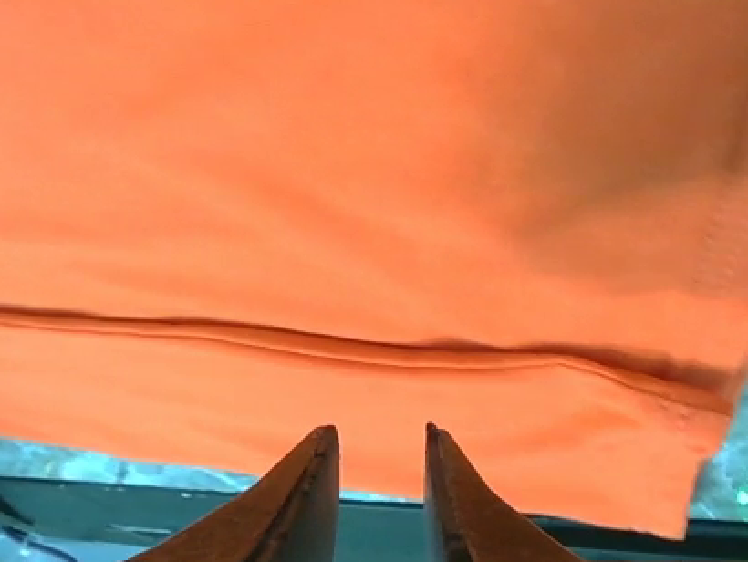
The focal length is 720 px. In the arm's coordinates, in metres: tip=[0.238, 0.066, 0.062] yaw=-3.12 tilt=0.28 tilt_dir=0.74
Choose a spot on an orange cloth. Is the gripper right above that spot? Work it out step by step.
Orange cloth: at (174, 190)
Going straight down, the gripper lands at: (428, 249)
Gap right in the image ≈ -0.062 m
Gap up in the image ≈ 0.008 m
Image right, in the arm's axes = (cos(yaw), sin(yaw)) = (cos(-3.12), sin(-3.12)) = (-1.000, -0.022)
Image up, in the arm's axes = (-sin(yaw), cos(yaw)) = (0.022, -1.000)
Move = gap right · image right + gap up · image up = -0.062 · (-1.000, -0.022) + 0.008 · (0.022, -1.000) = (0.062, -0.007) m
New position = tip + move = (0.238, 0.066) + (0.062, -0.007) = (0.300, 0.059) m
Length of the move = √(0.062² + (-0.007)²) = 0.062 m
Lined up (within 0.02 m)? 0.062 ≥ 0.02, so no
